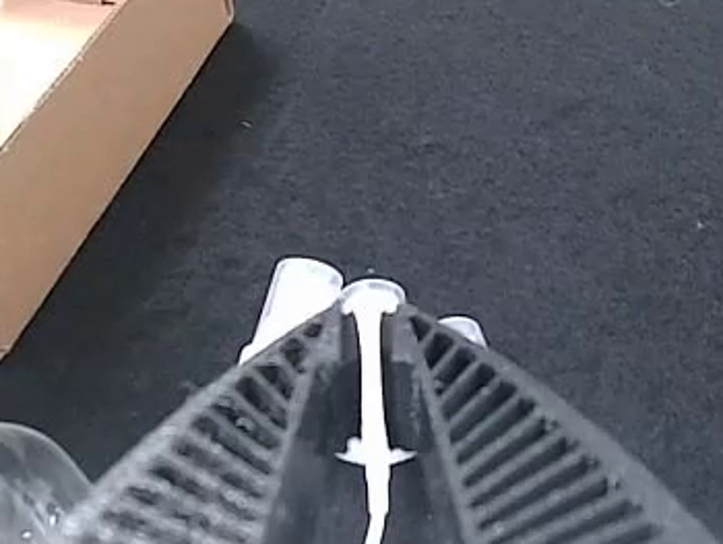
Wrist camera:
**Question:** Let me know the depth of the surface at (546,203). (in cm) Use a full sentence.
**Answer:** From where the picture was taken, the surface at (546,203) is about 26.7 centimeters away.

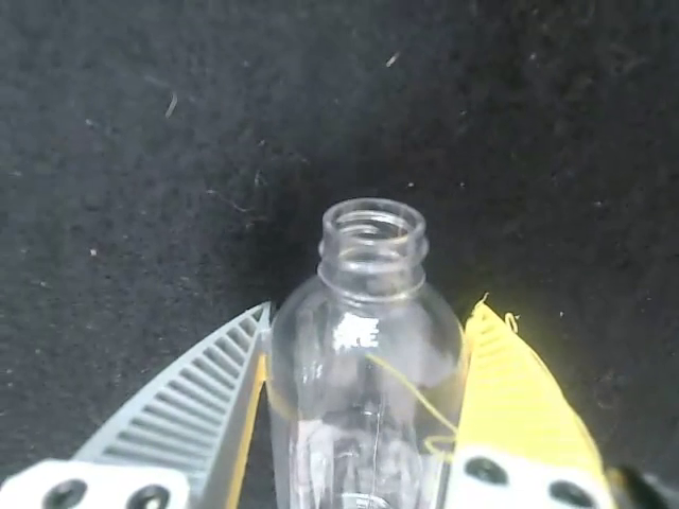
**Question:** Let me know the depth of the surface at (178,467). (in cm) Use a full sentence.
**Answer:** From where the picture was taken, the surface at (178,467) is about 7.9 centimeters away.

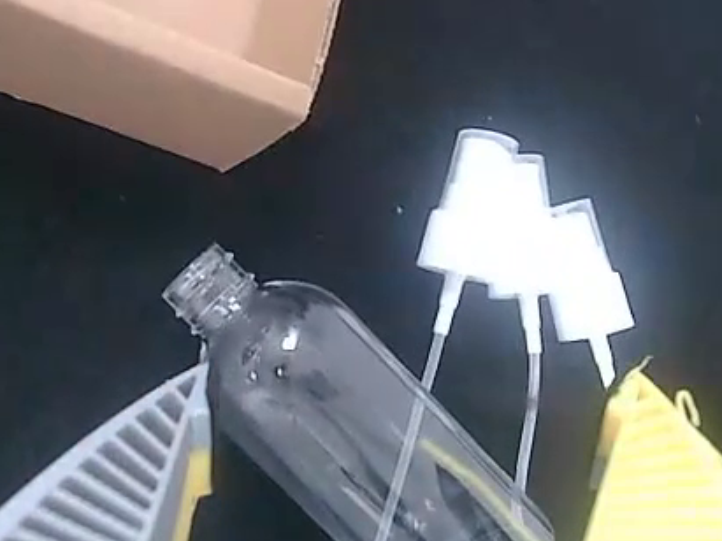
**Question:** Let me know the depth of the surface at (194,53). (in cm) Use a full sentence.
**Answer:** From where the picture was taken, the surface at (194,53) is about 15.2 centimeters away.

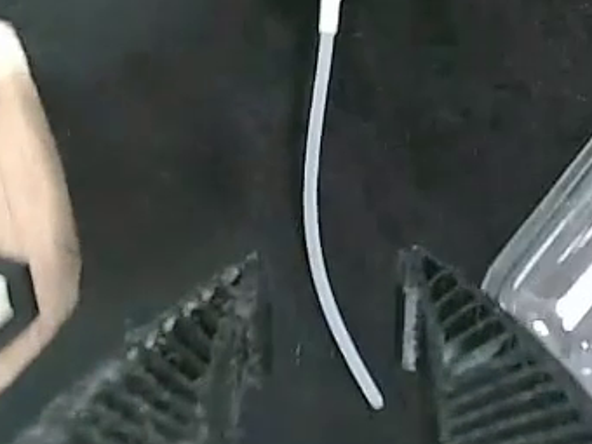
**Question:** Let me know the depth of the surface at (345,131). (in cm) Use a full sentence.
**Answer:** From where the picture was taken, the surface at (345,131) is about 19.7 centimeters away.

